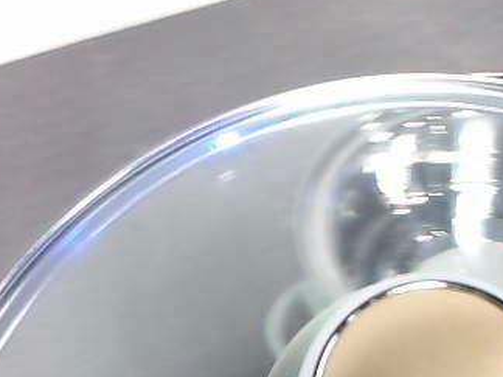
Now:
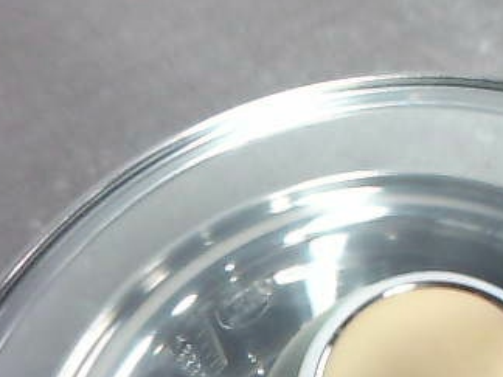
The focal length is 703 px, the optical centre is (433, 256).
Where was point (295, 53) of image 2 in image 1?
[478, 36]
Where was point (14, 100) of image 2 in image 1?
[293, 46]
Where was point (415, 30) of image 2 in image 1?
out of view
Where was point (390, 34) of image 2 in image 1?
out of view
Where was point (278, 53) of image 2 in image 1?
[466, 35]
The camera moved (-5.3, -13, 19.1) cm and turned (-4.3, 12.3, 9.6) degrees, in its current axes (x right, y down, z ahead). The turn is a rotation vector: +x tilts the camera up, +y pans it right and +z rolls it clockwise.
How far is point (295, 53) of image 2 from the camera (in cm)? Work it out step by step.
Match in image 1: (478, 36)
Lens distortion: small
With the camera's turn undone = (478, 36) rotated by (4.3, -12.3, -9.6) degrees = (282, -19)
Parallax in y = -19 - 53 = -72 px
Pixels from centre = -19 - 256 = -275 px
Depth = (focal length · move down - pixels from centre · move ahead) / parallax = (703 · (-13) - (-275) · 19.1) / (-72) = (-9139 - (-5252.5)) / (-72) = -3886.5 / (-72) = 54.0 cm
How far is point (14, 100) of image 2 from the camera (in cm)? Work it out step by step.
Match in image 1: (293, 46)
Lens distortion: small
With the camera's turn undone = (293, 46) rotated by (4.3, -12.3, -9.6) degrees = (78, 11)
Parallax in y = 11 - 100 = -89 px
Pixels from centre = 11 - 256 = -245 px
Depth = (focal length · move down - pixels from centre · move ahead) / parallax = (703 · (-13) - (-245) · 19.1) / (-89) = (-9139 - (-4679.5)) / (-89) = -4459.5 / (-89) = 50.1 cm
